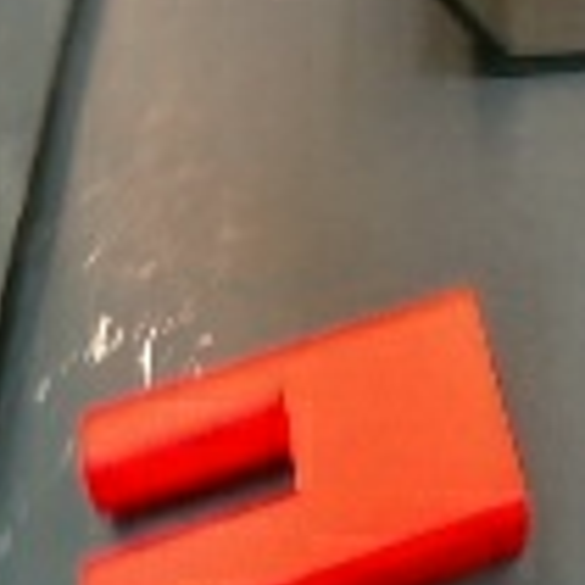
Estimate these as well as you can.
Depth estimate for the spot at pixel (370, 208), please.
Options: 261 millimeters | 452 millimeters
Answer: 261 millimeters
Estimate the camera's range to the spot at pixel (298, 208).
Options: 266 millimeters | 572 millimeters | 1232 millimeters | 2650 millimeters
Answer: 266 millimeters
What's the distance from my viewpoint to the spot at pixel (119, 86)?
Options: 1120 millimeters | 157 millimeters | 582 millimeters | 303 millimeters
Answer: 303 millimeters
